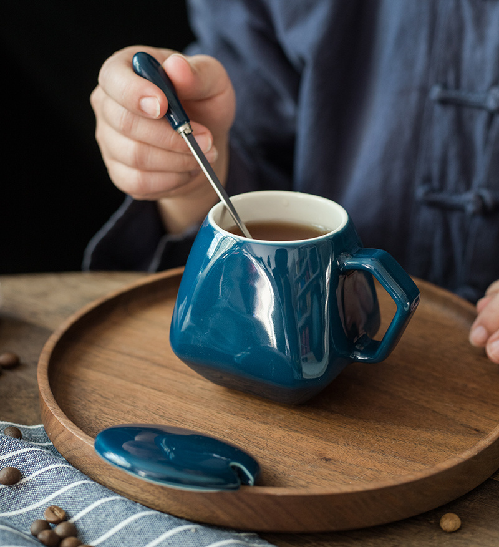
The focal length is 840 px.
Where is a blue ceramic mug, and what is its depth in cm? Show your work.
Position in the image: (284, 299)
Endpoints: (173, 314), (415, 284)
Size in pixels = sqrt((415 - 173)**2 + (314 - 284)**2) = 244 px
True size ~ 12.4 cm
Distance = focal length * true size / size in pixels = 840 * 12.4 / 244 = 42.7 cm
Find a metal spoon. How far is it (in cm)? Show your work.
Position in the image: (182, 125)
Endpoints: (141, 51), (248, 237)
Size in pixels = sqrt((248 - 141)**2 + (237 - 51)**2) = 215 px
True size ~ 12.1 cm
Distance = focal length * true size / size in pixels = 840 * 12.1 / 215 = 47.3 cm
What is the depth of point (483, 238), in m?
0.66
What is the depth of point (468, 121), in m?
0.65
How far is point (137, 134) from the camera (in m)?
0.51
